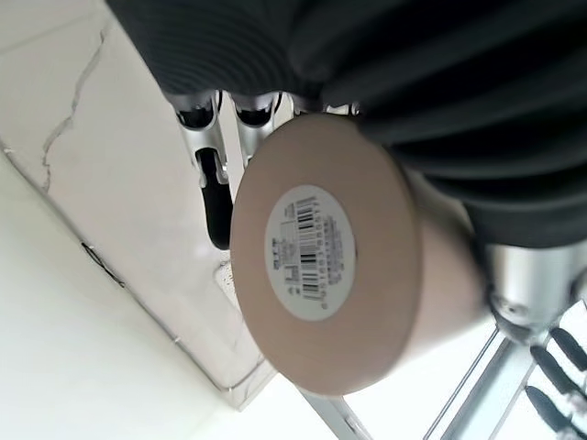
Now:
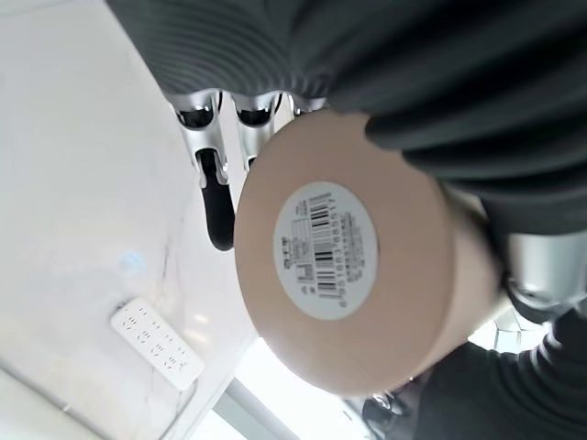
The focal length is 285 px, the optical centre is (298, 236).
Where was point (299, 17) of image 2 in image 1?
on the gripper
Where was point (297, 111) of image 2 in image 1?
on the gripper
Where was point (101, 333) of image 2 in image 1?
[206, 284]
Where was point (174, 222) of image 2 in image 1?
hidden
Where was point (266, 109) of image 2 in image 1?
on the gripper
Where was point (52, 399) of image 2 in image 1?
[168, 330]
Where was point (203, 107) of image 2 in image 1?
on the gripper
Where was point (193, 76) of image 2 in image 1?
on the gripper
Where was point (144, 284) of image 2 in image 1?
hidden
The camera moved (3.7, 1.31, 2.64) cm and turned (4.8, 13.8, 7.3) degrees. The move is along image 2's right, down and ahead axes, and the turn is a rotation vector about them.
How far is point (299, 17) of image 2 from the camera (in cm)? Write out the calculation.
In image 1: it moves with the camera, so can't triangulate
Depth ≈ 5.4 cm
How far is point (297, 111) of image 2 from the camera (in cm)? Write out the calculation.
In image 1: it moves with the camera, so can't triangulate
Depth ≈ 9.8 cm
